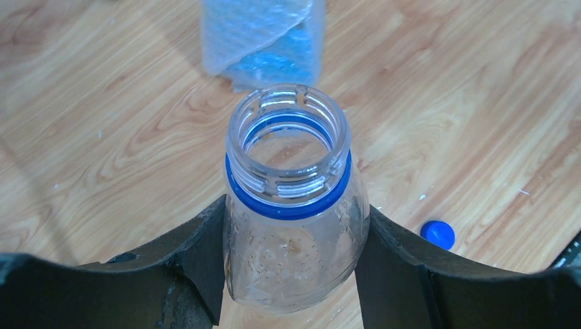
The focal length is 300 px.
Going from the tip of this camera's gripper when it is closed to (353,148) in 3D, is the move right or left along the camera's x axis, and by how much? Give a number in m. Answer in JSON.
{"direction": "right", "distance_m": 0.060}

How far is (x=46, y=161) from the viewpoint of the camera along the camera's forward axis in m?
0.292

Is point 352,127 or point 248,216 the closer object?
point 248,216

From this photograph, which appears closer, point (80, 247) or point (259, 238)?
point (259, 238)

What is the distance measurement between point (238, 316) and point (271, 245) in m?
0.197

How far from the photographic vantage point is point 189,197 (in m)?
0.292

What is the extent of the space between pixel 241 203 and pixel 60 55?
0.324 meters

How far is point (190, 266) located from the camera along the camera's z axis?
80 millimetres

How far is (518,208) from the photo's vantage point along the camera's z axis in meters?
0.304

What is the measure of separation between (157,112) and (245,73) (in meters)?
0.103

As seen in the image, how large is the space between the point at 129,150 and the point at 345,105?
0.226 metres

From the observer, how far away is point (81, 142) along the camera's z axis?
29.6cm

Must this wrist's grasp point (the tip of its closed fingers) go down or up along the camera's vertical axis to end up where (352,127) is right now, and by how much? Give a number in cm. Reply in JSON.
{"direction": "up", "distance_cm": 5.9}

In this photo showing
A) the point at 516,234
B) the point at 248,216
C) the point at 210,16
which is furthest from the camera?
the point at 516,234

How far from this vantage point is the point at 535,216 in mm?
303

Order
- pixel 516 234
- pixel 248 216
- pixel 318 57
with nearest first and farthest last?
pixel 248 216
pixel 318 57
pixel 516 234

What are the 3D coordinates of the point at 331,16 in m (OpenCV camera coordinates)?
(0.040, -0.169, 0.329)

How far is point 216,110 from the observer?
1.007 ft

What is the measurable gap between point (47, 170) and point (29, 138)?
39 millimetres

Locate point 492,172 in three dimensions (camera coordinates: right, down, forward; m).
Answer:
(0.206, 0.005, 0.309)

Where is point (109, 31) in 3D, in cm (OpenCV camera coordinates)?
(-20.0, -14.7, 31.6)

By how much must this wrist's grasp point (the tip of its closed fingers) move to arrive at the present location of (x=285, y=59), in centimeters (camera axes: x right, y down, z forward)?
(-0.8, -11.3, 11.4)

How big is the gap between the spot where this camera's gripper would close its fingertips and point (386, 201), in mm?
177

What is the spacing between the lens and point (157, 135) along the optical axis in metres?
0.300

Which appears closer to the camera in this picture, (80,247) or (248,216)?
(248,216)

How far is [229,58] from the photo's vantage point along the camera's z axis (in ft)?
0.854

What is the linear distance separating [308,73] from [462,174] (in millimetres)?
189
